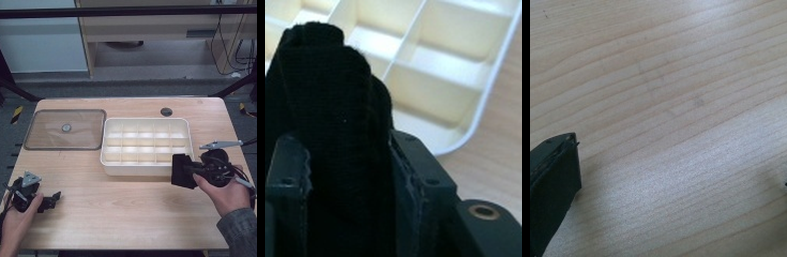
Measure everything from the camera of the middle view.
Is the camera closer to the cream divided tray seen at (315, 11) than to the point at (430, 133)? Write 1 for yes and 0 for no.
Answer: 0
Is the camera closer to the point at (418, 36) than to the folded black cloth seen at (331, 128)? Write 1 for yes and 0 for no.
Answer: 0
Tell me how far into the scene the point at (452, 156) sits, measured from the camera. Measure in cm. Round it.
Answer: I'd estimate 25 centimeters.
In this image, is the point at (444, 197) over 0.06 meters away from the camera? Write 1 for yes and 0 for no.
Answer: 1
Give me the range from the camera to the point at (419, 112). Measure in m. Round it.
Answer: Close to 0.26 meters.
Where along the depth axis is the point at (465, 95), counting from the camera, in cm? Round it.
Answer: Depth: 23 centimeters.
